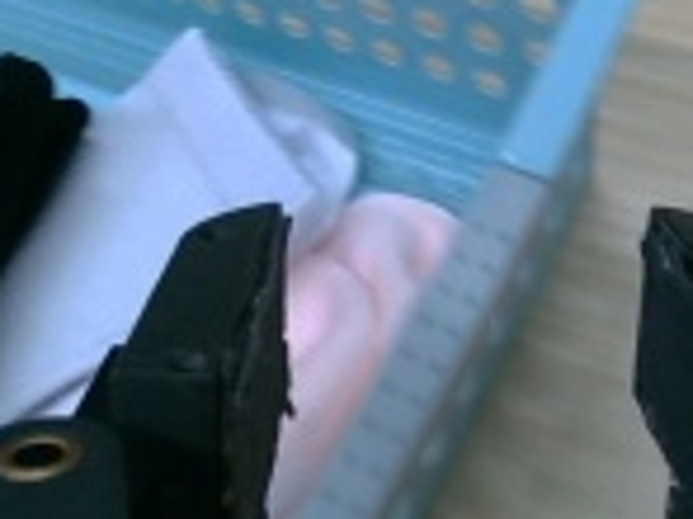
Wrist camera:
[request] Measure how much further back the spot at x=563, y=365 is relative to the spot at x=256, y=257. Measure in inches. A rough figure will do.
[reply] 6
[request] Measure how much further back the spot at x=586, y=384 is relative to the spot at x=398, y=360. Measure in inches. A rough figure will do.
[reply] 3
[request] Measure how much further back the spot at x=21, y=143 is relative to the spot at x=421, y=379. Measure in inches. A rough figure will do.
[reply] 4
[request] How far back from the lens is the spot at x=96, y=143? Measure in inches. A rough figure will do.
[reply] 11
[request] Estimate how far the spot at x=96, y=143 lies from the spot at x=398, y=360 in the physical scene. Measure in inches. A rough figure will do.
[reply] 6
